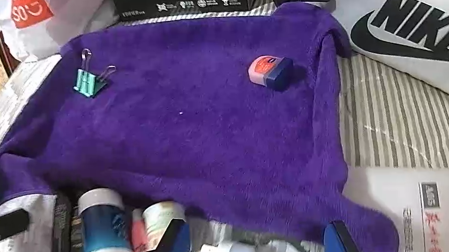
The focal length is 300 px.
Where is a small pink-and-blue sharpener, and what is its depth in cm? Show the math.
Position in the image: (271, 72)
Endpoints: (250, 64), (293, 78)
Span in the image = sqrt((293 - 250)^2 + (78 - 64)^2) = 45 px
True span ≈ 4.1 cm
Distance = focal length * true span / span in the image = 300 * 4.1 / 45 = 27.3 cm
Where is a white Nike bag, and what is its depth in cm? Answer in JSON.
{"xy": [444, 6], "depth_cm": 18.9}
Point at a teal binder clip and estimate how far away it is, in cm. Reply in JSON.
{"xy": [88, 81], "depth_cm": 29.6}
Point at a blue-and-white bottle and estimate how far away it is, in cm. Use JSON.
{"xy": [104, 233], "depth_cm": 17.3}
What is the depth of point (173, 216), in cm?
18.5
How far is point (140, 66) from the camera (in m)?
0.32
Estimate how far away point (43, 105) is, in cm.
28.1
